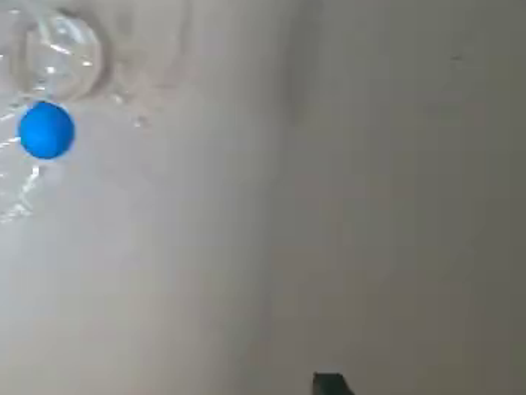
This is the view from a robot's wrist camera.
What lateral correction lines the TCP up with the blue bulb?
7.0cm left

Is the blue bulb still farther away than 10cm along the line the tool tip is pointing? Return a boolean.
True

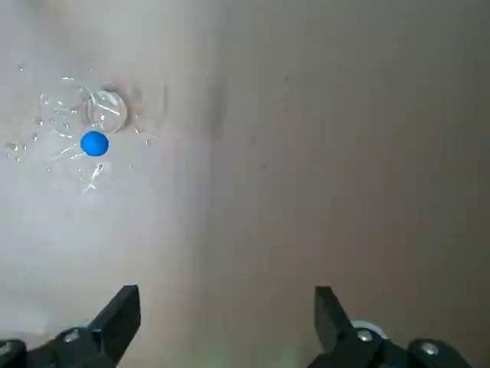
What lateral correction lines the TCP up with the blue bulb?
19.0cm left

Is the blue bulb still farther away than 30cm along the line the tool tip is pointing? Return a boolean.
False

